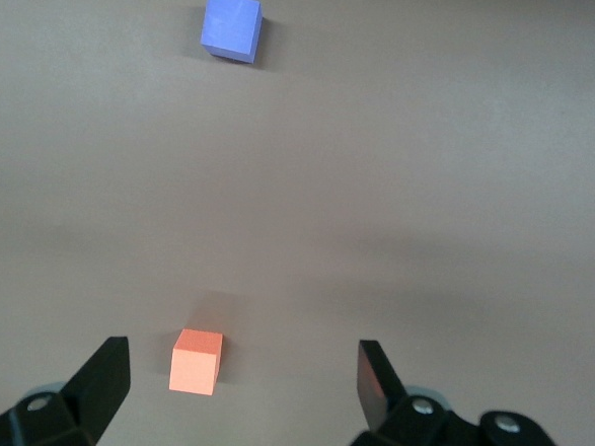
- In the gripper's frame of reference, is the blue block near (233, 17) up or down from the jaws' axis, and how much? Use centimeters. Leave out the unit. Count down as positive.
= -24
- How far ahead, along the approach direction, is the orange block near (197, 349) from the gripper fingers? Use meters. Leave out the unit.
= 0.36
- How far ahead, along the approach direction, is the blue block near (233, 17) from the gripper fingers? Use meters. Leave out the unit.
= 0.32
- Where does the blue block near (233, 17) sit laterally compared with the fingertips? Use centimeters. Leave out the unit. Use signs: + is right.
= -3
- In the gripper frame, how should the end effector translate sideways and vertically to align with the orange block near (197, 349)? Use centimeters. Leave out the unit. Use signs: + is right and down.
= -9, 18
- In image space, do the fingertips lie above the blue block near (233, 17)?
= no
